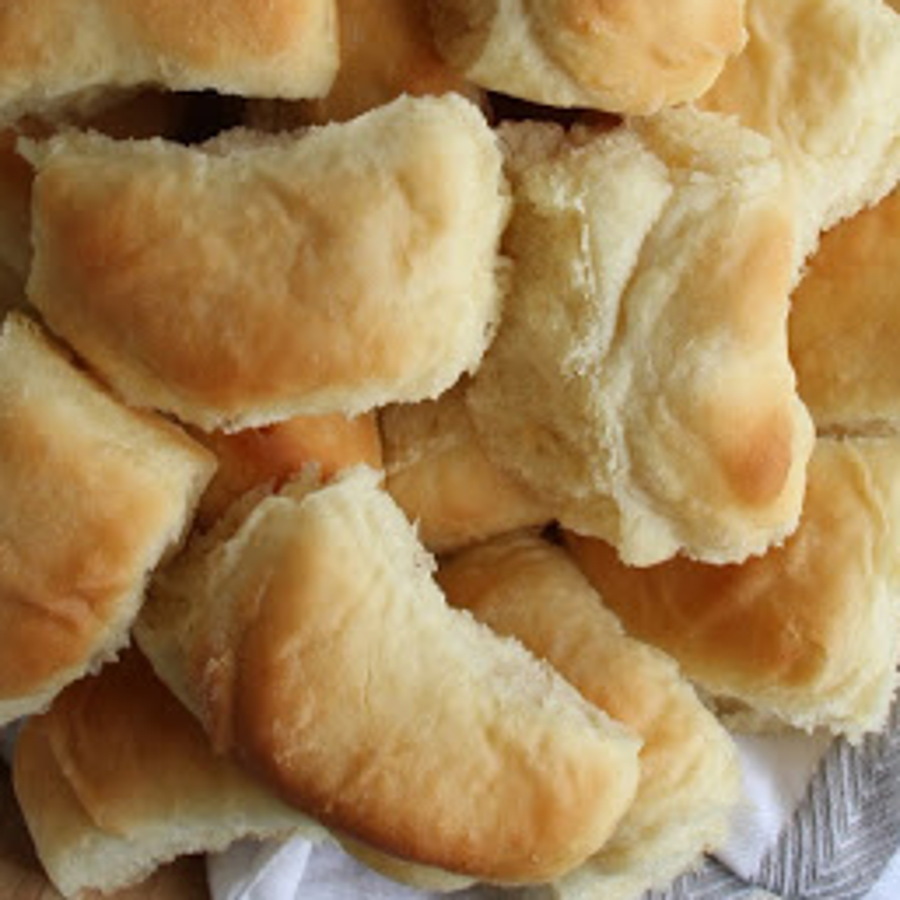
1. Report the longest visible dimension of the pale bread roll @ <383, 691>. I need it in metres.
0.079
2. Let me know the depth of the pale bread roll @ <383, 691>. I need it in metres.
0.425
